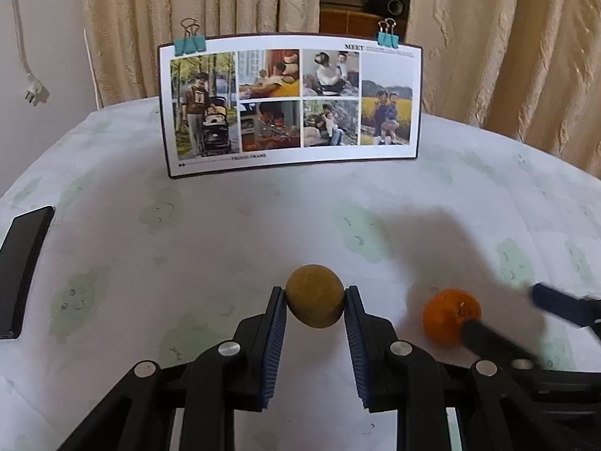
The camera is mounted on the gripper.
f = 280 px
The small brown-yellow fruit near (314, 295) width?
1.0 inches
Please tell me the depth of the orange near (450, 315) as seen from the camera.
5.9 inches
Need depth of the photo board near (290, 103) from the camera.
10.7 inches
